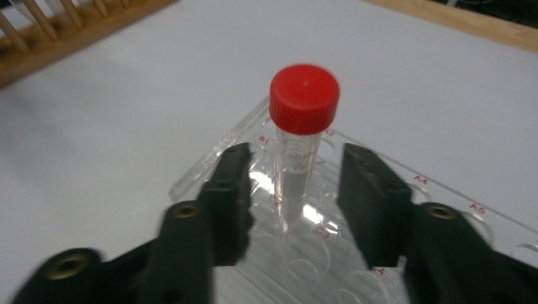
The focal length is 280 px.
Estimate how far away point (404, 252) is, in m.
0.076
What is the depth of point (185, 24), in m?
0.339
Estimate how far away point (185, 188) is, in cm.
20.5
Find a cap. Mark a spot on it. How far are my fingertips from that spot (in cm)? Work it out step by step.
Where the fingertips would meet: at (290, 167), depth ~ 11.2 cm
Cap: at (305, 89), depth ~ 7.9 cm
Ahead = object depth - fingertip depth = 7.9 - 11.2 = -3.3 cm
Right of the fingertips ~ 0.2 cm
Down from the fingertips ~ -2.4 cm
Distance = sqrt(ahead**2 + right**2 + down**2) = sqrt((-3.3)**2 + 0.2**2 + (-2.4)**2) = 4.1 cm
